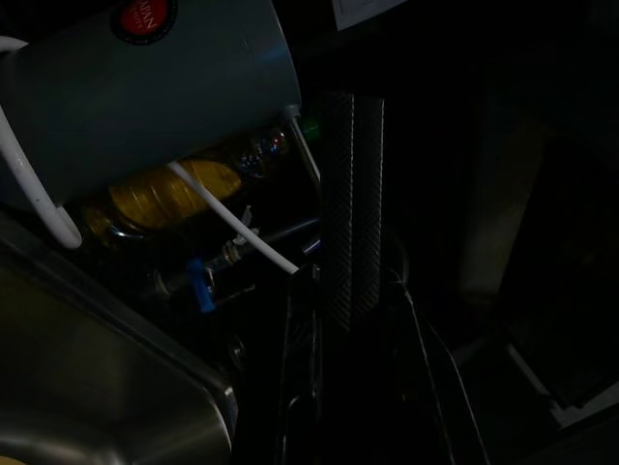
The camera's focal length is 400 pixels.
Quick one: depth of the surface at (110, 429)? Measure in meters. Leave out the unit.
0.529

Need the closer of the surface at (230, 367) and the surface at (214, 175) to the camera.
surface at (214, 175)

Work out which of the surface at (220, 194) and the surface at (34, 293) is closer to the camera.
surface at (34, 293)

